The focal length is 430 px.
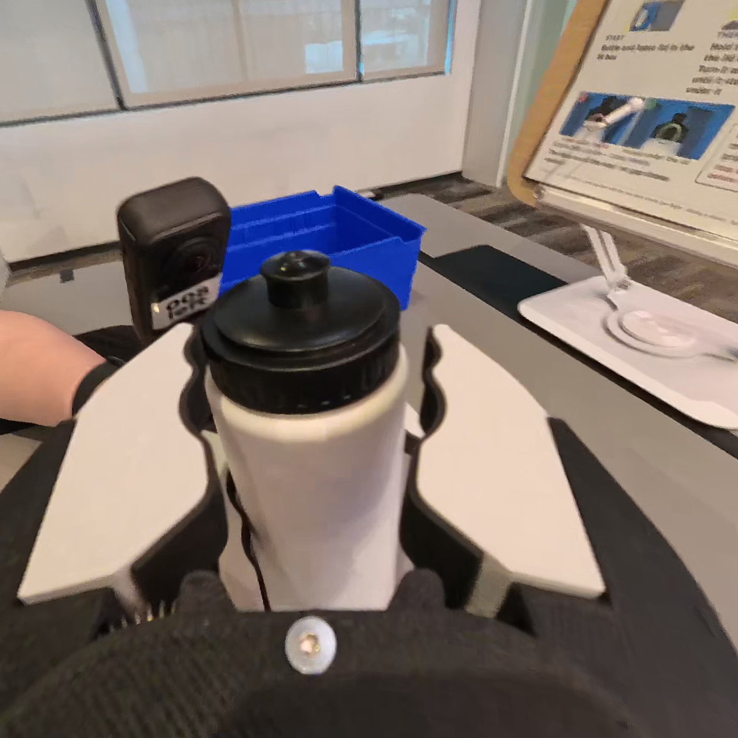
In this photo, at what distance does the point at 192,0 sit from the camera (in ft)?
7.061

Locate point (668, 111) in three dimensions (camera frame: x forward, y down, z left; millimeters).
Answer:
(348, -200, -226)

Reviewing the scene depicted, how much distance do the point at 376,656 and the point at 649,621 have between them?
38 millimetres

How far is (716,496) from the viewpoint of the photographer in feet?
1.085

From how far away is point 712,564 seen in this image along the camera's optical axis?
294 millimetres

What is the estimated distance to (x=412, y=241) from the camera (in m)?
0.452

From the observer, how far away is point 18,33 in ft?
6.038

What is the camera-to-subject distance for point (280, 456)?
0.130 metres

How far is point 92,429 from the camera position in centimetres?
8.1

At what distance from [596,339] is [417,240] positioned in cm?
20.9

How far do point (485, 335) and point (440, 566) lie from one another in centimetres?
42.7

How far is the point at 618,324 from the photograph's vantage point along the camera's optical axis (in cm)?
48.1

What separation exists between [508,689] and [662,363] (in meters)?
0.466

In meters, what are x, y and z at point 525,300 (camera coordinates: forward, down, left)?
(0.525, -0.084, -0.179)

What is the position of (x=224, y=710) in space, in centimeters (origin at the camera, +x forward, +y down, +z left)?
(4.5, 3.6, 1.6)

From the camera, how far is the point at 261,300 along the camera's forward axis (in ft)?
0.424
